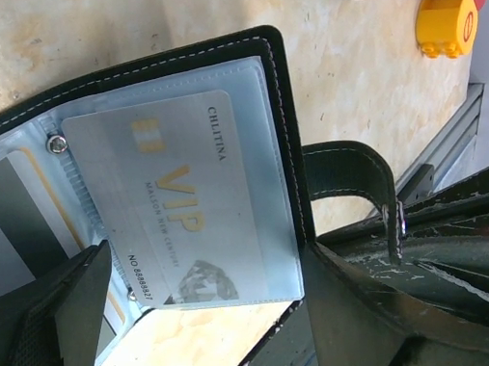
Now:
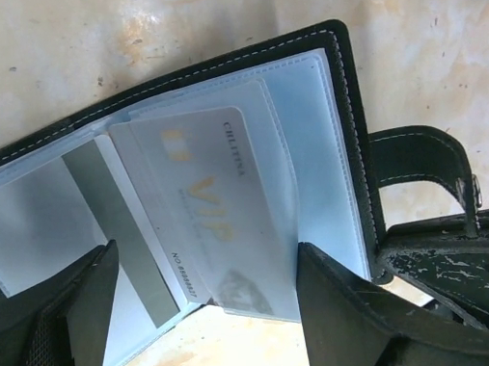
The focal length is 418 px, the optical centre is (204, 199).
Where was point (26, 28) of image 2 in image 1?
out of view
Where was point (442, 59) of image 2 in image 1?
[314, 51]
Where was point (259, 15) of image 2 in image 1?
[163, 10]
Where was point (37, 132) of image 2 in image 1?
out of view
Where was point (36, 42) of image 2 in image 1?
out of view
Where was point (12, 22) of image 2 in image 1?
out of view
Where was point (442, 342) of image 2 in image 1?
on the gripper
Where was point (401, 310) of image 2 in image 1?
on the gripper
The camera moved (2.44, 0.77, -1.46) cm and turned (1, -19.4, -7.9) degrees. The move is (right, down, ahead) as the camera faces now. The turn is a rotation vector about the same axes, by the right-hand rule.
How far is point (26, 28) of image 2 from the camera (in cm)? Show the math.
Match in image 1: out of view, so can't triangulate
Estimated depth: about 13.3 cm
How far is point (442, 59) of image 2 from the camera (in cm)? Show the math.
Match in image 1: (314, 51)
Lens distortion: small
Corrected for the turn = (314, 51) rotated by (-1, 19.4, 7.9) degrees = (510, 64)
Parallax in x = 510 - 442 = 68 px
Pixels from centre = 510 - 204 = 306 px
Depth = (focal length * move right - pixels from centre * move ahead) / parallax = (418 * 2.44 - 306 * (-1.46)) / 68 = (1019.92 - (-446.76)) / 68 = 1466.68 / 68 = 21.6 cm
